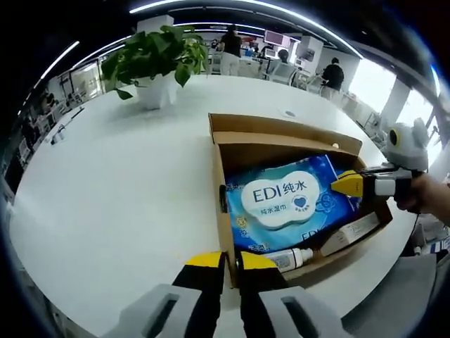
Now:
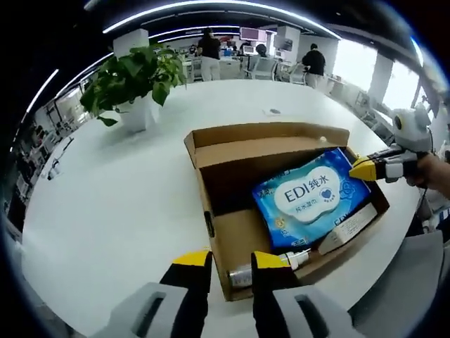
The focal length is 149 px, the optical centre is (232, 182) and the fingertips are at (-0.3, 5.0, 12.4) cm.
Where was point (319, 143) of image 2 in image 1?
[333, 147]
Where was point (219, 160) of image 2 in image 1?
[240, 141]
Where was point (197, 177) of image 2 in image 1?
[214, 154]
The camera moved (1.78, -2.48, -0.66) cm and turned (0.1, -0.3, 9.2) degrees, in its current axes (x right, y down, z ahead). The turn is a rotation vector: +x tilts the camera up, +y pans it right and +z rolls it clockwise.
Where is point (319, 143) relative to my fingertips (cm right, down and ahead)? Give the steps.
Match in image 1: (333, 147)
Lens distortion: too large to triangulate
Depth: about 25.8 cm
Right of the camera: about 17.8 cm
Down from the camera: about -8.1 cm
From the fingertips = (right, down, depth) - fingertips = (17.8, -8.1, 25.8) - (-0.3, 5.0, 12.4) = (18.1, -13.1, 13.4) cm
Between the fingers? no
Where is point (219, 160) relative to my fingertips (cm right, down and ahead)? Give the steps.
Match in image 1: (240, 141)
Lens distortion: small
Corrected for the turn = (240, 141) rotated by (-0.1, 0.3, -9.2) degrees = (234, 140)
Parallax in y = 140 - 160 = -20 px
Pixels from centre = 140 - 182 = -42 px
Depth = (focal length * move down - pixels from centre * move ahead) / parallax = (149 * (-2.48) - (-42) * (-0.66)) / (-20) = (-369.52 - 27.72) / (-20) = -397.24 / (-20) = 19.9 cm
Right of the camera = (x - centre x) * depth / focal length = (219 - 232) * 19.9 / 149 = -1.7 cm
Down from the camera = (y - centre y) * depth / focal length = (160 - 182) * 19.9 / 149 = -2.9 cm
From the fingertips = (right, down, depth) - fingertips = (-1.7, -2.9, 19.9) - (-0.3, 5.0, 12.4) = (-1.4, -7.9, 7.5) cm
Between the fingers? no
